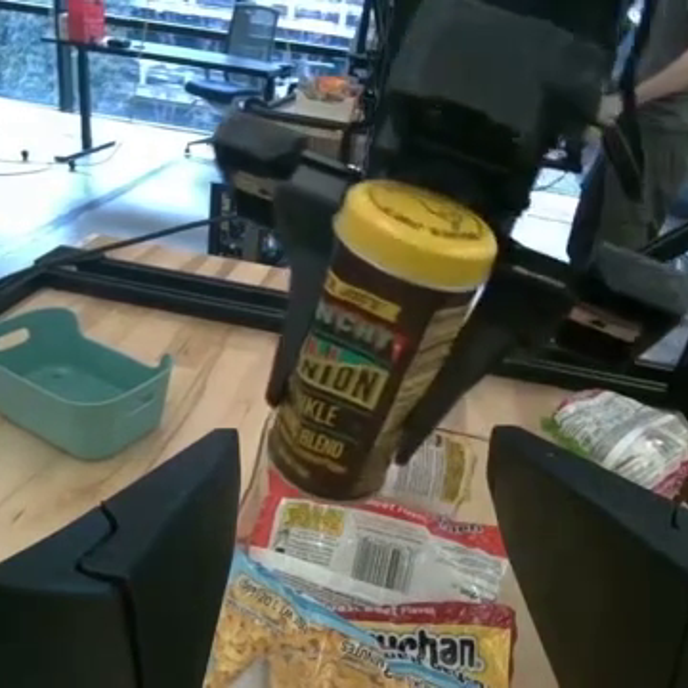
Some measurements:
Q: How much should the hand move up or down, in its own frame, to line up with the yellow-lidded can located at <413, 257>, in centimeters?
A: Up: 2.1cm
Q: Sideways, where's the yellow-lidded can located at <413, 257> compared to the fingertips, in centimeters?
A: Right: 1.6cm
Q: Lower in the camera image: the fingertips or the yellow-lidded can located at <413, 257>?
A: The fingertips
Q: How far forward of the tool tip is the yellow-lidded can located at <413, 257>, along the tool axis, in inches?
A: About 2.8in
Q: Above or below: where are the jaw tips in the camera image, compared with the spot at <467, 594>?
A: Above
